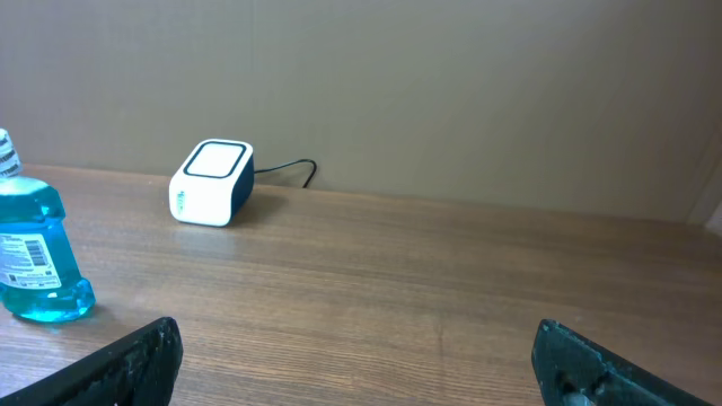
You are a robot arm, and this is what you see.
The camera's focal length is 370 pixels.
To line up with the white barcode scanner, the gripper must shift left.
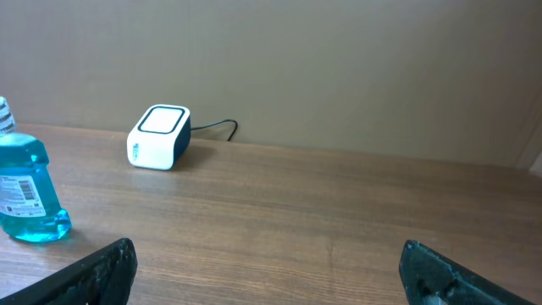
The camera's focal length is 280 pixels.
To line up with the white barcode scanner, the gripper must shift left.
